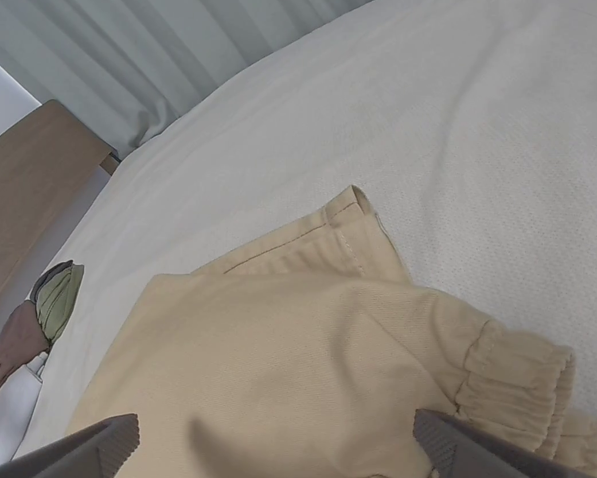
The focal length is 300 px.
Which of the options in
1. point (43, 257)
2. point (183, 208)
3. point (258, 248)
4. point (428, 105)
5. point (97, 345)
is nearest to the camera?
point (258, 248)

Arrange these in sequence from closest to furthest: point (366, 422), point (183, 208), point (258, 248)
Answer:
point (366, 422)
point (258, 248)
point (183, 208)

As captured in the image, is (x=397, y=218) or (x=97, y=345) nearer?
(x=397, y=218)

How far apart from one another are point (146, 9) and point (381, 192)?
1.213 meters

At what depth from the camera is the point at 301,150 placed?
0.287 meters

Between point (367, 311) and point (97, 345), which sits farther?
point (97, 345)

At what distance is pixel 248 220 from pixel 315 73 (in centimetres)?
34.0

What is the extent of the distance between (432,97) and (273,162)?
0.161 m

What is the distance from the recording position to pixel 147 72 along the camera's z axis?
103.3cm

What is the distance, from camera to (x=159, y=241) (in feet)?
1.122

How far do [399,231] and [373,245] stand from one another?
0.017m

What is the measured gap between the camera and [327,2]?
0.871m

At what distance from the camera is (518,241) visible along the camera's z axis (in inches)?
4.45

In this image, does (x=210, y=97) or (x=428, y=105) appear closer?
(x=428, y=105)

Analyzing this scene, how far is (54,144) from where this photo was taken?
99.1cm

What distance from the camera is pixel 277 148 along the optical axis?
324mm

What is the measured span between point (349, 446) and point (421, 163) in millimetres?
159

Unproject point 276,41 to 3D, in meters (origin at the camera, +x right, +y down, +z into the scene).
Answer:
(-0.067, -0.708, 0.969)

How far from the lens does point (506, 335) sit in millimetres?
95

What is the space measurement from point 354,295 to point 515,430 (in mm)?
80

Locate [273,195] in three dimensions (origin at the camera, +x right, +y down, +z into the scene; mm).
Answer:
(-21, -38, 256)

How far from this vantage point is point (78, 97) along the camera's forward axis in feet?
3.381

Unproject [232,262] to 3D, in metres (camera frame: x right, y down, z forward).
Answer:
(-0.045, 0.016, 0.202)
